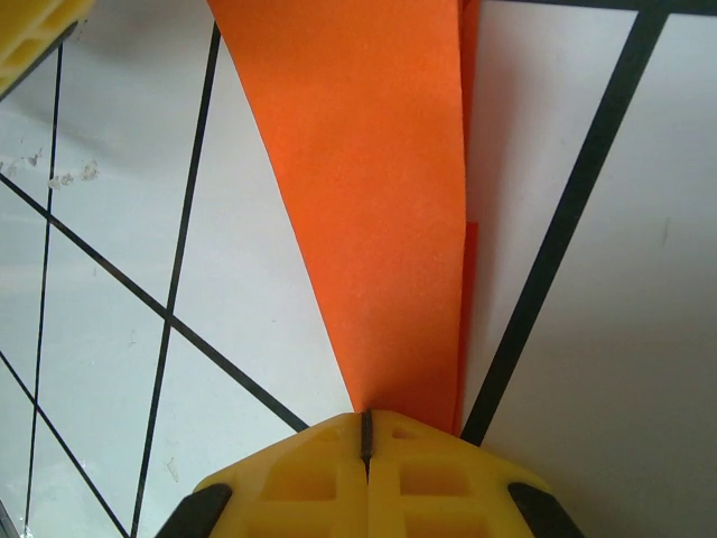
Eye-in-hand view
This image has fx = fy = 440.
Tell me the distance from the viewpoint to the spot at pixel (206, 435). About 0.135 m.
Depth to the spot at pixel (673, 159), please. About 0.062 m.
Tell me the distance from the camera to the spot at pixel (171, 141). About 0.133 m.
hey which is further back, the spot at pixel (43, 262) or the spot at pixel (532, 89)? The spot at pixel (43, 262).
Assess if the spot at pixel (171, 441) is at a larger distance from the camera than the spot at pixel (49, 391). No.
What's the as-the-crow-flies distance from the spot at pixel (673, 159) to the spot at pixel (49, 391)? About 0.255 m.
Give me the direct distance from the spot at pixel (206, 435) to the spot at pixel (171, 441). About 0.021 m.
